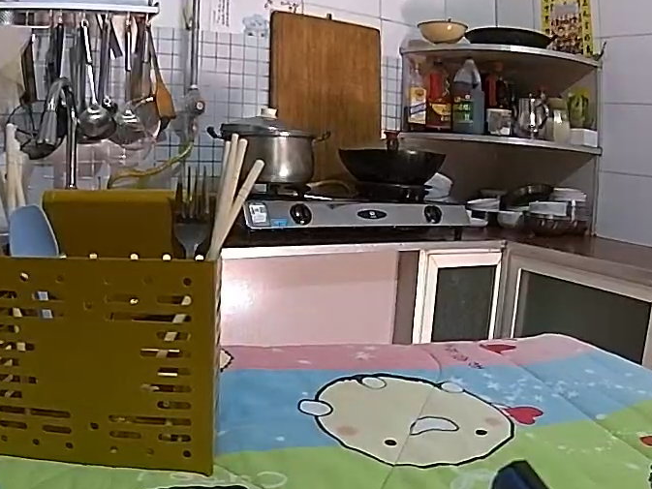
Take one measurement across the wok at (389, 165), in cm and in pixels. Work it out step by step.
True span: about 28.3 cm
Edge pixels: (342, 164), (438, 168)
Apparent span = sqrt((438 - 342)^2 + (168 - 164)^2) = 96 px
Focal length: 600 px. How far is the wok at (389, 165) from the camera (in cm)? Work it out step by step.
Distance from the camera = focal length * true span / apparent span = 600 * 28.3 / 96 = 176.9 cm
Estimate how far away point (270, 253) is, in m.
1.299
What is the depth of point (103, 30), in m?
1.576
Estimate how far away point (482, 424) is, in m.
0.390
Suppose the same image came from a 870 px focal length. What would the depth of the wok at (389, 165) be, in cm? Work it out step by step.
Distance from the camera = focal length * true span / apparent span = 870 * 28.3 / 96 = 256.5 cm
